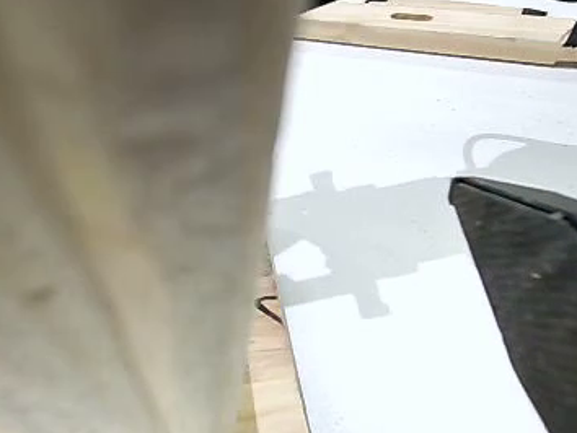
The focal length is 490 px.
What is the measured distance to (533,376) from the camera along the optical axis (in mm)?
77

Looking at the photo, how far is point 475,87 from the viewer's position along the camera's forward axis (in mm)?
356

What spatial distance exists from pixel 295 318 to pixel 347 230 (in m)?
0.062

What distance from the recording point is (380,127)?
1.101 feet

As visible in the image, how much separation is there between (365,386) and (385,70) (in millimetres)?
250

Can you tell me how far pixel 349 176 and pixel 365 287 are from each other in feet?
0.267

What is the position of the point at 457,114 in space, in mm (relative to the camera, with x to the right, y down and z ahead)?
(114, -70, 337)

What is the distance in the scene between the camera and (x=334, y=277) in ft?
0.850

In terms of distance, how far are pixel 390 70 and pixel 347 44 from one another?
55 millimetres

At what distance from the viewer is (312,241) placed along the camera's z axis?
0.275 meters

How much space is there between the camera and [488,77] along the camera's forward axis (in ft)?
1.189

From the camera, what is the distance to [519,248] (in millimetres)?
79

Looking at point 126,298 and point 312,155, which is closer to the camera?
point 126,298

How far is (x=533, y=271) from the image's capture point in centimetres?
7.6

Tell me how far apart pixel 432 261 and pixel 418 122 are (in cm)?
11.6

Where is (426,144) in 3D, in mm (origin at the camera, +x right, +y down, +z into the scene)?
(89, -48, 321)

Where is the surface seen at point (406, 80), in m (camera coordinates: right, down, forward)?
(0.089, -0.103, 0.370)

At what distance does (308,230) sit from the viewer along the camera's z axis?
11.04 inches

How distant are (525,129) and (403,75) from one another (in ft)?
0.320
